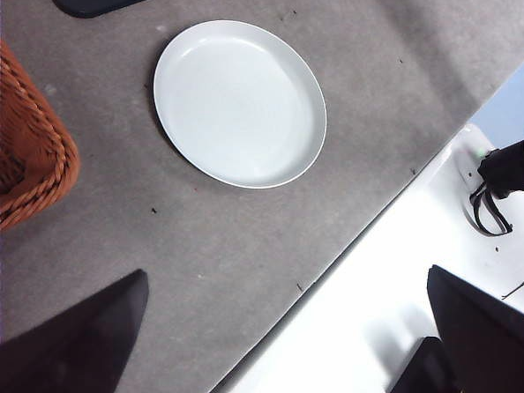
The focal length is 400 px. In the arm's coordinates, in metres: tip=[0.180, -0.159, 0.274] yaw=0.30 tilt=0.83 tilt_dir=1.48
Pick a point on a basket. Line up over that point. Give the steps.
Basket: at (31, 146)
Spot straight below the gripper: (176, 323)
Error right in the picture ≈ -0.123 m
Error up in the picture ≈ 0.119 m
Picture right, in the arm's axes = (cos(yaw), sin(yaw)) = (cos(0.30), sin(0.30)) = (0.955, 0.296)
Picture up, in the arm's axes = (-sin(yaw), cos(yaw)) = (-0.296, 0.955)
Move = error right × picture right + error up × picture up = -0.123 × (0.955, 0.296) + 0.119 × (-0.296, 0.955) = (-0.153, 0.077) m
Goal = tip + move = (0.180, -0.159) + (-0.153, 0.077) = (0.027, -0.082) m
Distance to move = √((-0.153)² + 0.077²) = 0.171 m
Lined up to begin with (within 0.02 m)? 0.171 ≥ 0.02, so no
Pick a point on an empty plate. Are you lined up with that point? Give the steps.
Empty plate: at (239, 102)
Spot straight below the gripper: (176, 323)
Error right in the picture ≈ 0.041 m
Error up in the picture ≈ 0.221 m
Picture right, in the arm's axes = (cos(yaw), sin(yaw)) = (cos(0.30), sin(0.30)) = (0.955, 0.296)
Picture up, in the arm's axes = (-sin(yaw), cos(yaw)) = (-0.296, 0.955)
Move = error right × picture right + error up × picture up = 0.041 × (0.955, 0.296) + 0.221 × (-0.296, 0.955) = (-0.026, 0.223) m
Goal = tip + move = (0.180, -0.159) + (-0.026, 0.223) = (0.154, 0.064) m
Distance to move = √((-0.026)² + 0.223²) = 0.225 m
Lined up (within 0.02 m)? 0.225 ≥ 0.02, so no
